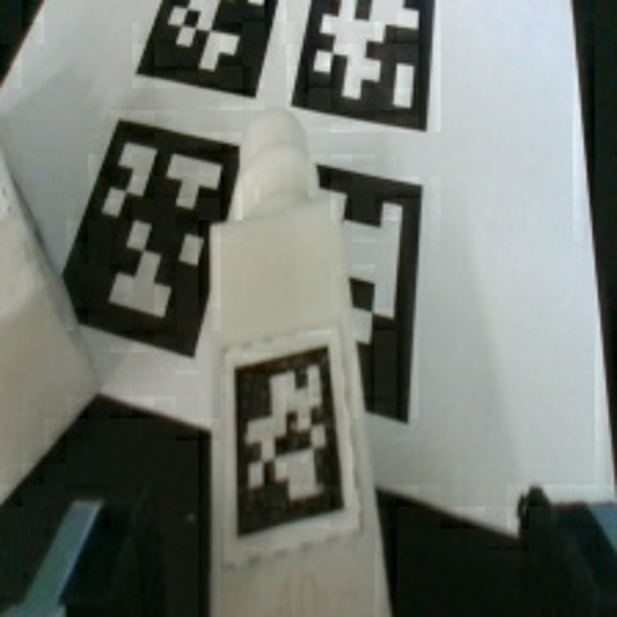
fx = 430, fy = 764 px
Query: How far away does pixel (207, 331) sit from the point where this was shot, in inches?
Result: Estimated at 5.0 in.
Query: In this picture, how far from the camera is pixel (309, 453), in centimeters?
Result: 8.3 cm or so.
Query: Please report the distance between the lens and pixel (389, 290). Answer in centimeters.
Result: Looks like 12.8 cm.
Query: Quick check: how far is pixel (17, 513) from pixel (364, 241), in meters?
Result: Close to 0.104 m.
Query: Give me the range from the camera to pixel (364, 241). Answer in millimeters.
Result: Somewhere near 135 mm.
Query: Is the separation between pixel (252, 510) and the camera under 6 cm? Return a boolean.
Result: false
